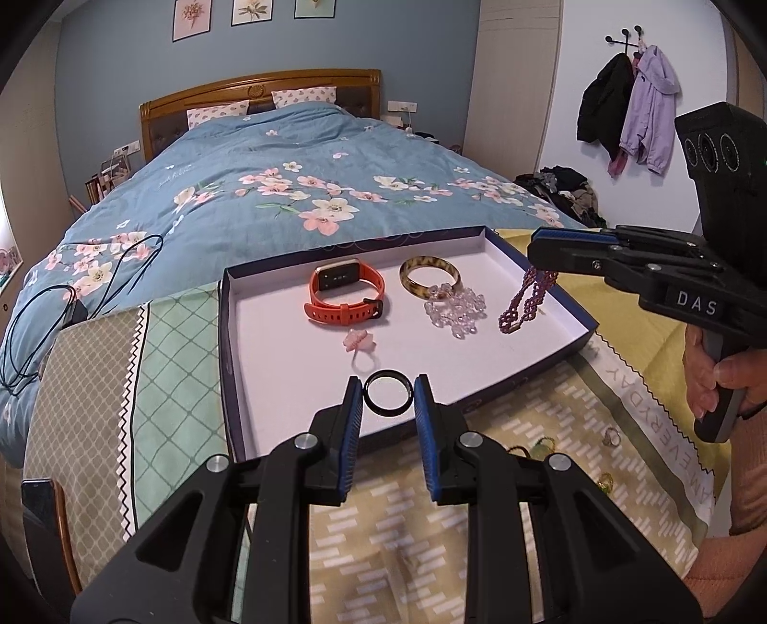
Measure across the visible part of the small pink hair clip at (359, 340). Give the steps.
True size: about 2.2 cm
Opposite edges: (343, 340), (373, 340)
Size in the image = 373 - 343 = 30 px
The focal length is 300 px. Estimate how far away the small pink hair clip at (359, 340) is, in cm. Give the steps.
Distance from the camera = focal length * true size / size in the image = 300 * 2.2 / 30 = 22.0 cm
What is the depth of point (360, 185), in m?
0.76
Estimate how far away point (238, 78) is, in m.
1.37
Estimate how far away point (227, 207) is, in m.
0.49
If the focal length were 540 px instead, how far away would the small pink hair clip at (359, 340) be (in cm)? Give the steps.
Distance from the camera = focal length * true size / size in the image = 540 * 2.2 / 30 = 39.6 cm
